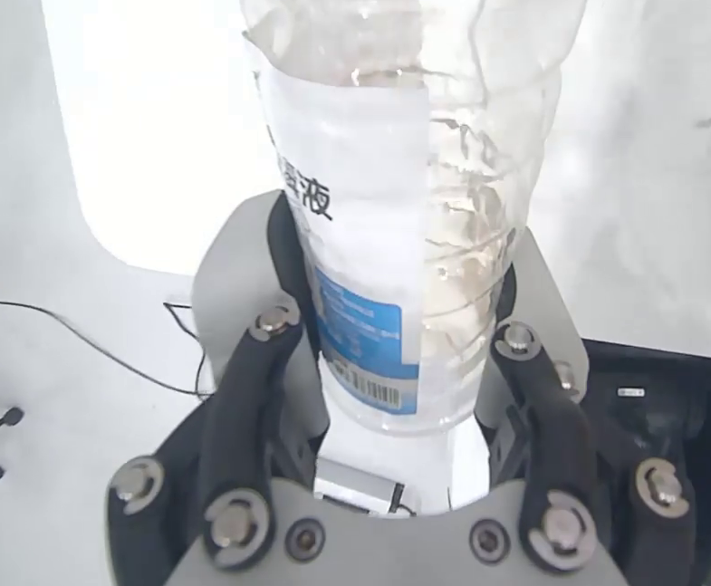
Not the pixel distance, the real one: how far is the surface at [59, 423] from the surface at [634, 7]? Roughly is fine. about 188 cm
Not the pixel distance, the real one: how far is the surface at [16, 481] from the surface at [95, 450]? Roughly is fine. about 55 cm
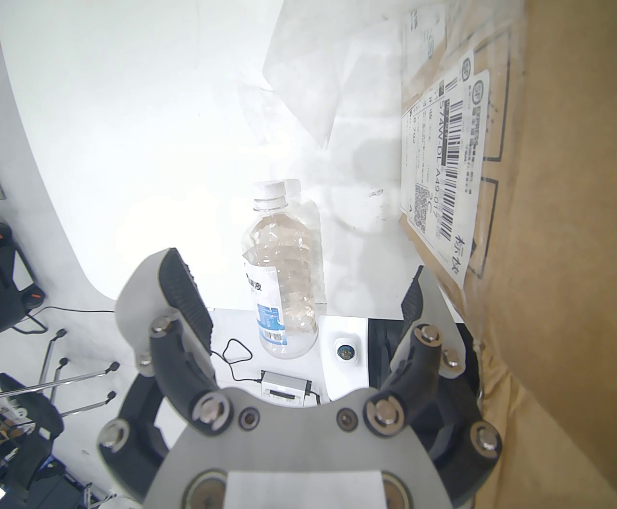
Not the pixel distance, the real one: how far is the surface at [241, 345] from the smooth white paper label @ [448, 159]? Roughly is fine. about 127 cm
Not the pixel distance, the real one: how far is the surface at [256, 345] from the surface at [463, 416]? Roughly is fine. about 122 cm
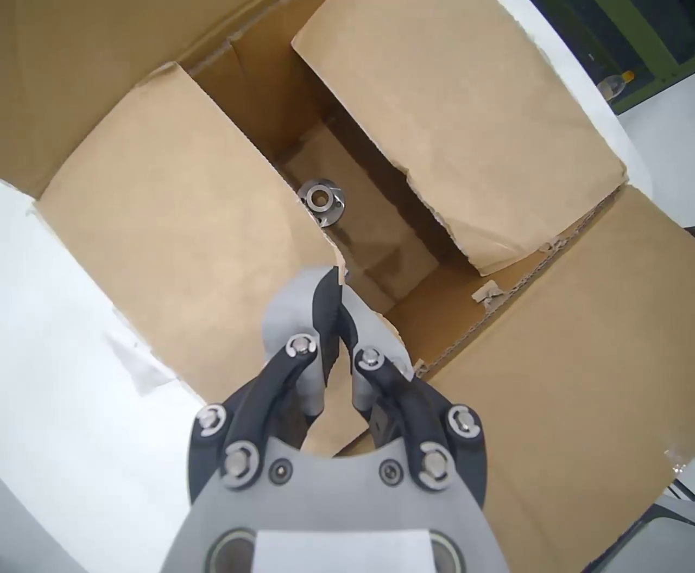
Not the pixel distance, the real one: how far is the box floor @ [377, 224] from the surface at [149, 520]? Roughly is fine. about 48 cm
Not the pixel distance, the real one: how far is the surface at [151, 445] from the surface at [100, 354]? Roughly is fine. about 13 cm
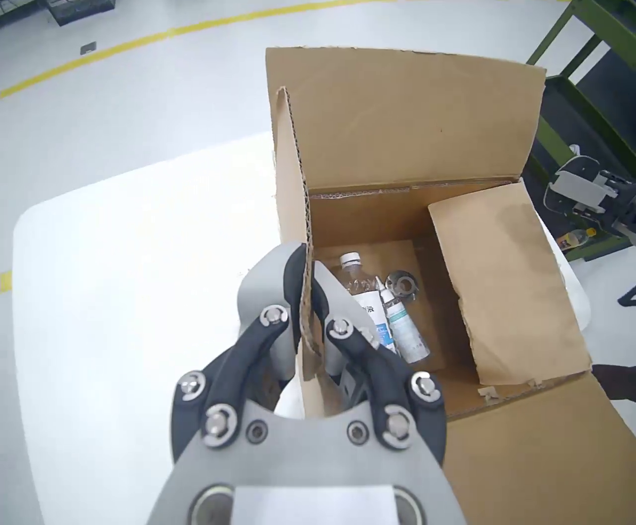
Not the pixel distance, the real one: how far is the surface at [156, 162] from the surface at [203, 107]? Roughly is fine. about 43 cm
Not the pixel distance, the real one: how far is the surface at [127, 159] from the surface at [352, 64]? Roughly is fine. about 144 cm
